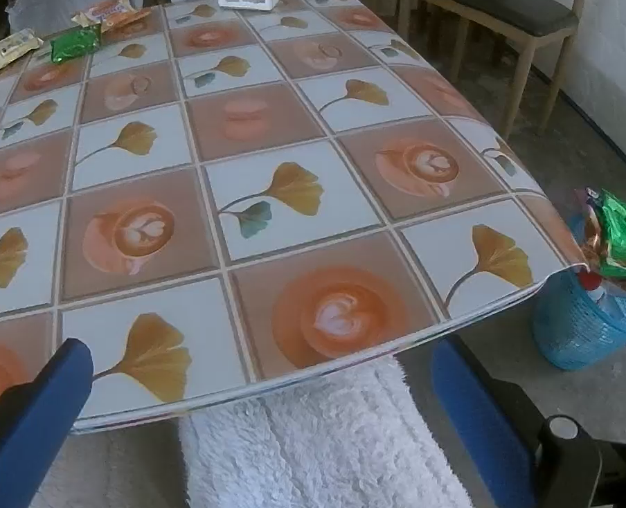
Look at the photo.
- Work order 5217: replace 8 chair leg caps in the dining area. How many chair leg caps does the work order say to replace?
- 8 chair leg caps
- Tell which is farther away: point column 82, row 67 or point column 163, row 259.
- point column 82, row 67
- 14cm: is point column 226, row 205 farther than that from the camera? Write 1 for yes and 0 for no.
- 1
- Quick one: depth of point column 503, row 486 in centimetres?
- 7.3cm
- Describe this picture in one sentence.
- A table with a checked cover of coffee cups and yellow leaves has a few shiny packets at its far left, with a chair behind it and a bin to the right.
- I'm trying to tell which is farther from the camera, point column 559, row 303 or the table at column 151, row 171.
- point column 559, row 303
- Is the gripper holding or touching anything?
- No, the gripper's jaws are open and there is nothing between them that it is holding.
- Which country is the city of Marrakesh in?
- Morocco
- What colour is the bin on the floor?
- The bin is blue.
